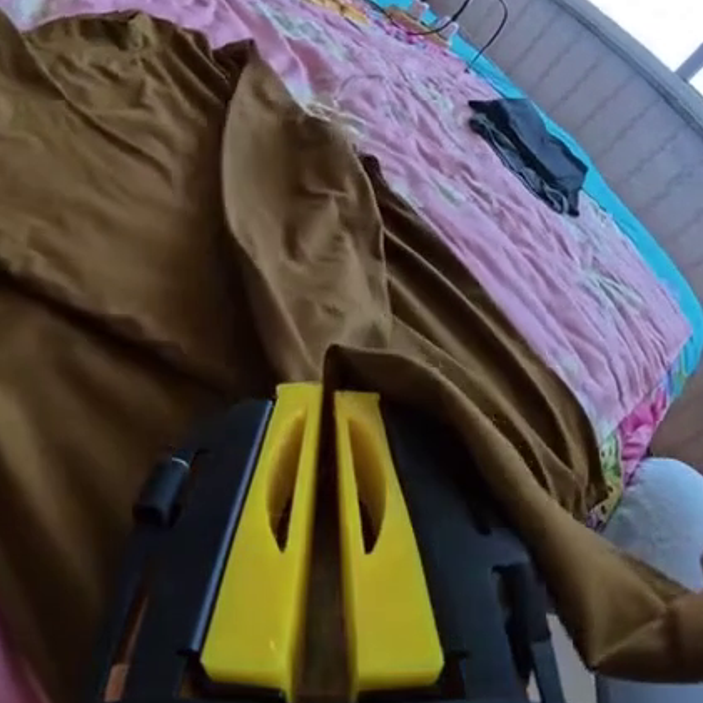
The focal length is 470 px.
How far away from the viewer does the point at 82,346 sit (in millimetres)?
204

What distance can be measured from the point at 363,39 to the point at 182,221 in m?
0.683

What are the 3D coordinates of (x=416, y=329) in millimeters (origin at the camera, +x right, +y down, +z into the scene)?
(49, -17, 349)

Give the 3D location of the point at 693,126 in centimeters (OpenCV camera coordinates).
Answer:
(121.0, -81.4, 130.9)

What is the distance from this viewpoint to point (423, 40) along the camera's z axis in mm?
1034

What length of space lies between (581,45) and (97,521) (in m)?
2.092

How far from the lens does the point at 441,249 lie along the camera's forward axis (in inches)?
15.96

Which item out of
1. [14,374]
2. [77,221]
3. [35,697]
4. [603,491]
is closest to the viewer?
[35,697]

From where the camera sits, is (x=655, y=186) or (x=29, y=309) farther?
(x=655, y=186)

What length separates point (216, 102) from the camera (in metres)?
0.379

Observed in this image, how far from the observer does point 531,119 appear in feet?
2.920

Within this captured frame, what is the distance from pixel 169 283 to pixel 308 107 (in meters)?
0.347

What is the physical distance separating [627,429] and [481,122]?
54.5 cm

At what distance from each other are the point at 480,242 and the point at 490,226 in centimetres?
5.3

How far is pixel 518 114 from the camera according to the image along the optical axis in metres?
0.830

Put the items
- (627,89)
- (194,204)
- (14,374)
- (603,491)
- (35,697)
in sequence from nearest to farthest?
(35,697)
(14,374)
(194,204)
(603,491)
(627,89)

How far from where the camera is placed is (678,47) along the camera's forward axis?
1.367 m

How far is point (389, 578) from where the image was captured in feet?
0.234

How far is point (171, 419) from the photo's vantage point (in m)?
0.209

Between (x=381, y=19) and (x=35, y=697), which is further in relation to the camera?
(x=381, y=19)

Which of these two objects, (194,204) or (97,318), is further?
(194,204)

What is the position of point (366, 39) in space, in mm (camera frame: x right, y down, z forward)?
(32, -579, 769)

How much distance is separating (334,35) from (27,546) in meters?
0.778
